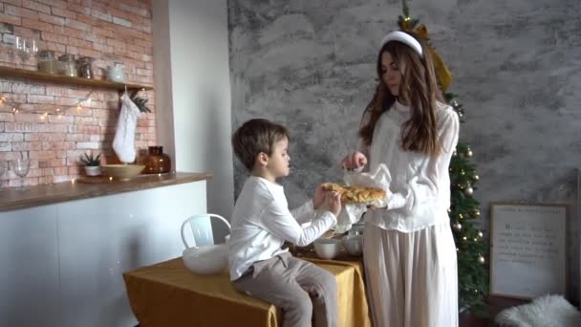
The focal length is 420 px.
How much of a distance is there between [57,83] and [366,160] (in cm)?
228

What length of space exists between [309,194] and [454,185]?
155 cm

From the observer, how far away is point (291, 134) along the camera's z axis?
3.97 meters

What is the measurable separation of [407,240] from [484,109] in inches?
78.5

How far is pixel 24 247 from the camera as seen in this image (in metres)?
2.08

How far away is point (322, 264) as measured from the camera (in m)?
1.71

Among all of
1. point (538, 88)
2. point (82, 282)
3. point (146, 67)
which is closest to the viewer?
point (82, 282)

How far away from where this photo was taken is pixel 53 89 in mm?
2850

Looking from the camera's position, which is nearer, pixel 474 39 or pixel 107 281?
pixel 107 281

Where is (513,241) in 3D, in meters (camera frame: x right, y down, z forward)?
(1.63, 0.57, 3.05)

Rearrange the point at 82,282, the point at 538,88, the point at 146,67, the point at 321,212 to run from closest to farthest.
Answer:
the point at 321,212 → the point at 82,282 → the point at 538,88 → the point at 146,67

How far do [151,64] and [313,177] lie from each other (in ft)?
5.71

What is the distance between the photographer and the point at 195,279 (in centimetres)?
158

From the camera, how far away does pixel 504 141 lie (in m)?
3.09

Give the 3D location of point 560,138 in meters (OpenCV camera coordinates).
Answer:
(1.89, -0.18, 2.93)

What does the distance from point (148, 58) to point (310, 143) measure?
5.22 feet

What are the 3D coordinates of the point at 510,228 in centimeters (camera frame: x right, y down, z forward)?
(161, 47, 307)

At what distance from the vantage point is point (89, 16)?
3.08 metres

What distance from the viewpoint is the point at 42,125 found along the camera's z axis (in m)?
2.78

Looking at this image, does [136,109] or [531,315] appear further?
[136,109]

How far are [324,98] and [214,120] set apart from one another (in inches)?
42.5

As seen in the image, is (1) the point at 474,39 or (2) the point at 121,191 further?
(1) the point at 474,39

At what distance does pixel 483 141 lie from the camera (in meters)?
3.15
